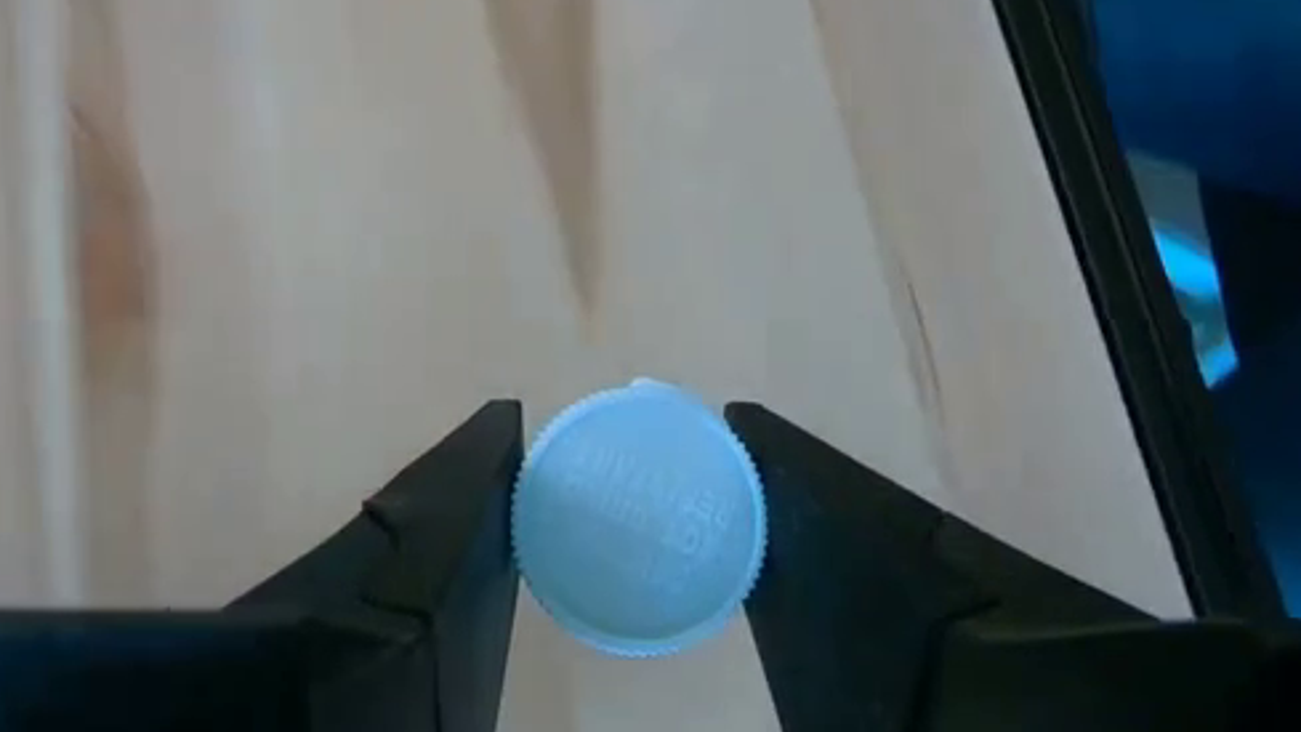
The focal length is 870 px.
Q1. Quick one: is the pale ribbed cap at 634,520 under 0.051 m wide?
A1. Yes.

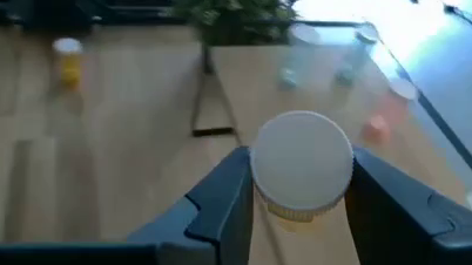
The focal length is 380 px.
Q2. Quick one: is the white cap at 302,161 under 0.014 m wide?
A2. No.

